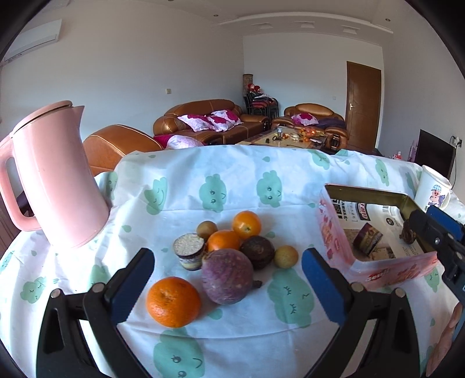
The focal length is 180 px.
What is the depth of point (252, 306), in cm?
14.2
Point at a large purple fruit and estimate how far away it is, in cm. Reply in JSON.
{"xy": [227, 272], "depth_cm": 12.8}
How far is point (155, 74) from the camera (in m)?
2.005
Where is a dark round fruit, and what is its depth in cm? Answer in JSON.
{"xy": [257, 251], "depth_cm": 17.5}
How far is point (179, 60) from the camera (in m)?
2.213
